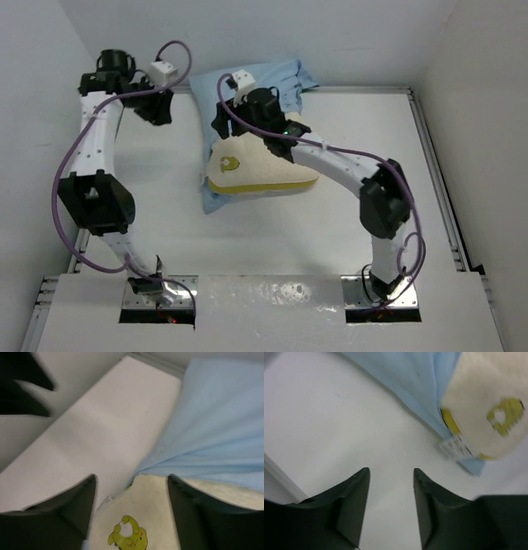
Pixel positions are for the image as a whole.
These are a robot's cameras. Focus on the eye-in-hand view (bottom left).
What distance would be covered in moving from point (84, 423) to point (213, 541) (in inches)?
19.34

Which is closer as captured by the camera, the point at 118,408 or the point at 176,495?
the point at 176,495

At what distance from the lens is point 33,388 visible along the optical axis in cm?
51.2

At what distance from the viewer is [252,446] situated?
1.183 ft

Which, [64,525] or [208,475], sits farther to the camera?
[208,475]

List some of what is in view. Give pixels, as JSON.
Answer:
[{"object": "emblem", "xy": [127, 533]}]

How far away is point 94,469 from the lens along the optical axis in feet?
1.409

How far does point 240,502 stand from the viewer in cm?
30.9

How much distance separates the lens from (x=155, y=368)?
533 mm

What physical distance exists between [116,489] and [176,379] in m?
0.371

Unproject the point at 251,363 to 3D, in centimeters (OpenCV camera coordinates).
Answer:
(27.2, -20.5, 37.3)

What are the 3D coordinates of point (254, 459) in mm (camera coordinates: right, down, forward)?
(261, 15, 348)

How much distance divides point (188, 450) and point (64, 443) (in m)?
0.351

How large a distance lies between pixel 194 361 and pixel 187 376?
0.149 feet

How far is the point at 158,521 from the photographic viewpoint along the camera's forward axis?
1.052ft

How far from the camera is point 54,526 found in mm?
68

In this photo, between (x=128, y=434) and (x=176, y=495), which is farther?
(x=128, y=434)

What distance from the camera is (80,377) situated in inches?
23.66
